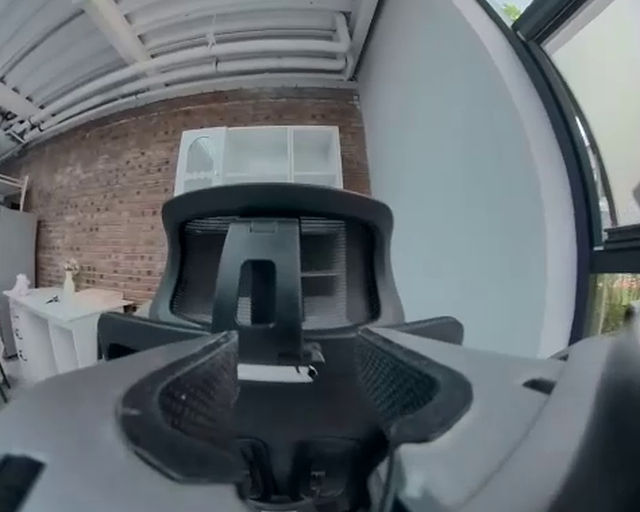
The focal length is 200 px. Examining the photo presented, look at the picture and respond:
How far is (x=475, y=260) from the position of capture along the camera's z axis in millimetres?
649

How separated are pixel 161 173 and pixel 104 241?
31.44 inches

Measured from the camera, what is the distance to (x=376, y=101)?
1.255 meters

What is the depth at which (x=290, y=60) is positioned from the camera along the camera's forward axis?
3.635 ft

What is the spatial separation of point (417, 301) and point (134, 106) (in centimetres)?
282.2

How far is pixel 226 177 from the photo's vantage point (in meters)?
1.076

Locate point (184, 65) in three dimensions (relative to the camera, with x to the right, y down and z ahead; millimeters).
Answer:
(-1029, -1481, 978)

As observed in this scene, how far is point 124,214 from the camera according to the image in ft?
4.030

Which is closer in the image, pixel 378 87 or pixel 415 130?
pixel 415 130

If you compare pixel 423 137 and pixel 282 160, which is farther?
pixel 282 160

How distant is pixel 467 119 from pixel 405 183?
50.4cm

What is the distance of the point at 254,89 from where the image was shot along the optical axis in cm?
137.5

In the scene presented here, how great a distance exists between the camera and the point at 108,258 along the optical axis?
1205mm

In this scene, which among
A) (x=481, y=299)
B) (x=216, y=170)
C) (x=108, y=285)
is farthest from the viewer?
(x=108, y=285)

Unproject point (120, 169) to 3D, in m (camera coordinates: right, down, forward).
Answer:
(-1.741, -0.727, 1.204)

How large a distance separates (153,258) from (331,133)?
160.4cm

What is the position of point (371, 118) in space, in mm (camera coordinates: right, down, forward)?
(425, -1041, 1356)

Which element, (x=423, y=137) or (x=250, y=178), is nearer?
(x=423, y=137)

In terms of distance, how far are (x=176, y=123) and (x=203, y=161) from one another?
79.7 cm

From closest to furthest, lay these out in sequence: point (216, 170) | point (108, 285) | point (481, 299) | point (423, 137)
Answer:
point (481, 299) → point (423, 137) → point (216, 170) → point (108, 285)

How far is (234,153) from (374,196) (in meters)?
1.052

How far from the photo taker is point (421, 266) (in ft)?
3.211

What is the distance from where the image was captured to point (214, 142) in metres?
1.033
